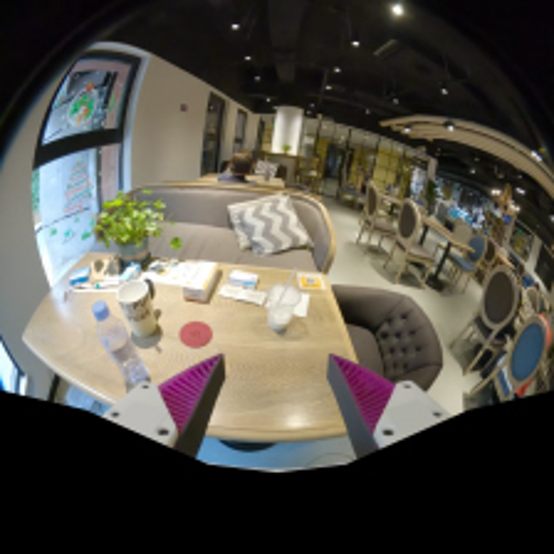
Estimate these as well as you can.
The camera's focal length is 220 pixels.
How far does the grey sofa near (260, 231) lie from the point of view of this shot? 1.40 meters
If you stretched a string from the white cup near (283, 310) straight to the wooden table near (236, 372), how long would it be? 0.19 meters
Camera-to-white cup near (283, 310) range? 0.54 meters
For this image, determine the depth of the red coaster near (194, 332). 0.53 meters
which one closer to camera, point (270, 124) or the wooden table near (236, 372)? The wooden table near (236, 372)
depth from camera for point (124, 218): 0.62 meters
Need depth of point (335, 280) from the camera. 2.26 meters
